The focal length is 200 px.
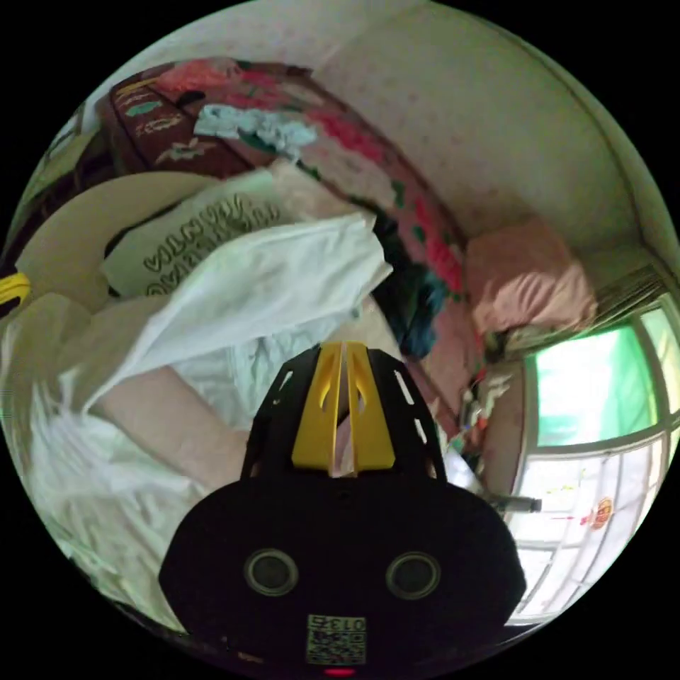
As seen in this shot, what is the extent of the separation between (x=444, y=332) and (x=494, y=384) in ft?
1.547

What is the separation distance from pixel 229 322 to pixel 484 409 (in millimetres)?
1158

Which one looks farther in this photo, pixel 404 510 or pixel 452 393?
pixel 452 393

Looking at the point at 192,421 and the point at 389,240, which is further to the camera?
the point at 389,240

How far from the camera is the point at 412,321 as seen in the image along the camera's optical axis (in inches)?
21.00

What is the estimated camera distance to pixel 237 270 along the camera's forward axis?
0.745 feet

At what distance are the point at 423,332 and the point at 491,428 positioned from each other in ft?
3.581

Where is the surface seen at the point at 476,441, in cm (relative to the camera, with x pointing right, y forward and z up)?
(80.9, 95.3, -56.9)

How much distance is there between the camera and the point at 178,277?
203mm

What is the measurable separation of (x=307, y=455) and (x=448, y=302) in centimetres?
112.6

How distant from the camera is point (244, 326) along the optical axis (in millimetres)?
229

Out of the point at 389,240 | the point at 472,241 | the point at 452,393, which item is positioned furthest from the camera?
the point at 472,241

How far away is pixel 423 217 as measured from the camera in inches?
44.35

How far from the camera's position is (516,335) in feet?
3.874

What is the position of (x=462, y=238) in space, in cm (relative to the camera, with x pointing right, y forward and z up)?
(127.7, 169.9, 113.7)

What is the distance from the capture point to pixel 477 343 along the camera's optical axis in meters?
1.159

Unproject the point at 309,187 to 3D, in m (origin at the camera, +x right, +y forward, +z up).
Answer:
(-0.099, 0.499, 0.491)

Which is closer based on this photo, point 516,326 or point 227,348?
point 227,348

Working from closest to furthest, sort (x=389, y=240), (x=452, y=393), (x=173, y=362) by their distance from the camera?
(x=173, y=362), (x=389, y=240), (x=452, y=393)

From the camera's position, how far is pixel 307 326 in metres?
0.300

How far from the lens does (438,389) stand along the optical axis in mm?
742

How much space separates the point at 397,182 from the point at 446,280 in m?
0.761

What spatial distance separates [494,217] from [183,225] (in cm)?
255.6
